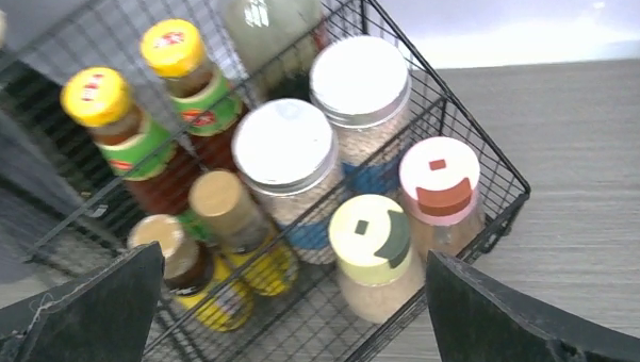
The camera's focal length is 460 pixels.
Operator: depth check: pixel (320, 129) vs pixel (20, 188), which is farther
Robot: Pixel (20, 188).
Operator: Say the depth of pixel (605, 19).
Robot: Approx. 473 mm.
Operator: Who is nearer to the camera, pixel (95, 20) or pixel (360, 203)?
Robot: Pixel (360, 203).
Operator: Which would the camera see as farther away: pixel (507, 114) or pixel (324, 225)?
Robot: Pixel (507, 114).
